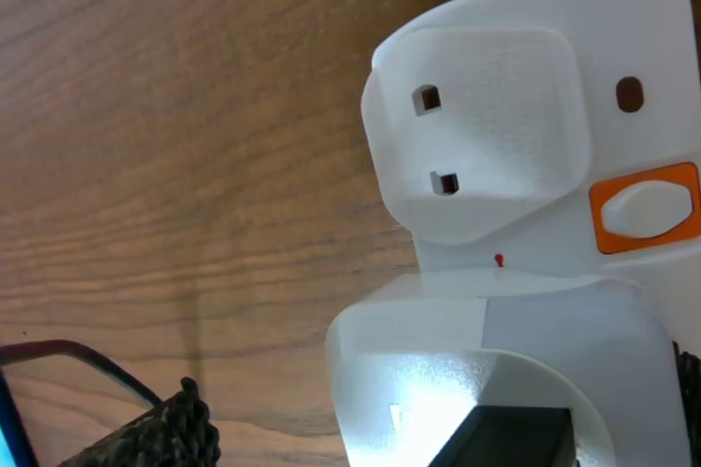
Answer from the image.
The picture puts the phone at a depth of 28.7 centimeters.
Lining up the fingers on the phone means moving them 26.4 centimeters left and 17.1 centimeters down.
